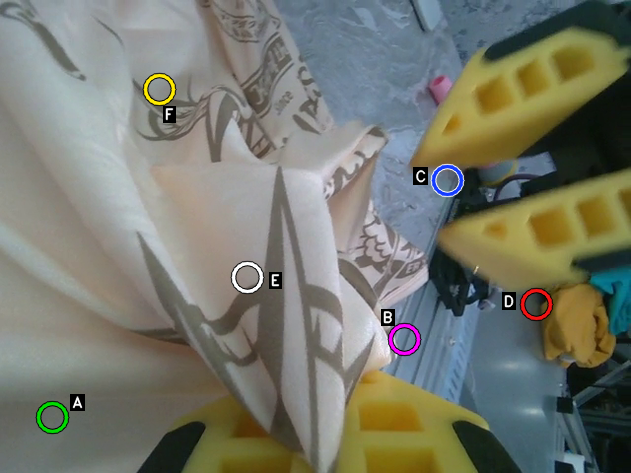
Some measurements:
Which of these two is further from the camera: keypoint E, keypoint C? Keypoint C
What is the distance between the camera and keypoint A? 13.0 cm
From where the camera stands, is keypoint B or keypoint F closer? Keypoint F
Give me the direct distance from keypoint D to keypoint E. 72.8 cm
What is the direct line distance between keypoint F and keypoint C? 34.1 cm
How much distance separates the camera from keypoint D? 67.7 cm
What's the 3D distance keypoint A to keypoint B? 25.0 cm
